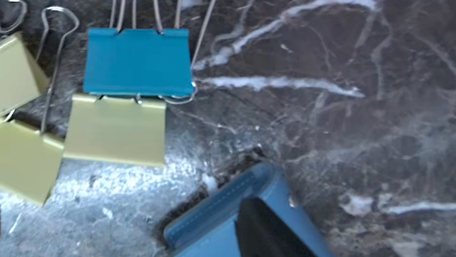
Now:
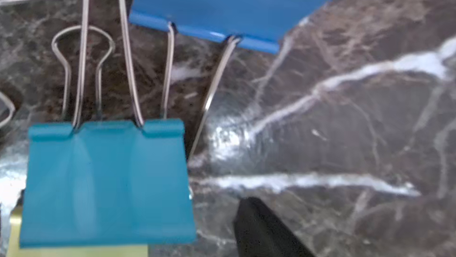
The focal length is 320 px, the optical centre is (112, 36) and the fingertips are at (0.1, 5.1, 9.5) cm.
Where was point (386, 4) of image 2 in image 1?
out of view
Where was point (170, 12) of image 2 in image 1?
out of view
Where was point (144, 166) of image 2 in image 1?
[164, 51]
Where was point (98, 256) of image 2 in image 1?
[131, 119]
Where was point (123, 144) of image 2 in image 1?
[149, 41]
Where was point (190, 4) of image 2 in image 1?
out of view
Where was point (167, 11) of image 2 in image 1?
out of view
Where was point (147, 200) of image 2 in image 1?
[165, 69]
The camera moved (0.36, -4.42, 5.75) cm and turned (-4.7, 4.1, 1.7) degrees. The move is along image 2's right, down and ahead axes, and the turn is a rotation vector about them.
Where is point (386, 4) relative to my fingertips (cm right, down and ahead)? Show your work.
Same point in image 1: out of view, so can't triangulate
Depth by eye ≈ 10.9 cm
Right of the camera = (x − centre x) × depth / focal length = (386 − 112) × 10.9 / 320 = 9.3 cm
Down from the camera = (y − centre y) × depth / focal length = (4 − 36) × 10.9 / 320 = -1.1 cm
Offset = (right, down, depth) − fingertips = (9.3, -1.1, 10.9) − (0.1, 5.1, 9.5) = (9.2, -6.2, 1.4) cm
Is that point where the fingertips would close? no
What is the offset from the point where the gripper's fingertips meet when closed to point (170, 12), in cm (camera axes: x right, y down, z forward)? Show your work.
Same point in image 1: out of view, so can't triangulate
Depth by eye ≈ 9.9 cm
Right of the camera = (x − centre x) × depth / focal length = (170 − 112) × 9.9 / 320 = 1.8 cm
Down from the camera = (y − centre y) × depth / focal length = (12 − 36) × 9.9 / 320 = -0.7 cm
Offset = (right, down, depth) − fingertips = (1.8, -0.7, 9.9) − (0.1, 5.1, 9.5) = (1.7, -5.8, 0.4) cm
Is that point where the fingertips would close? no
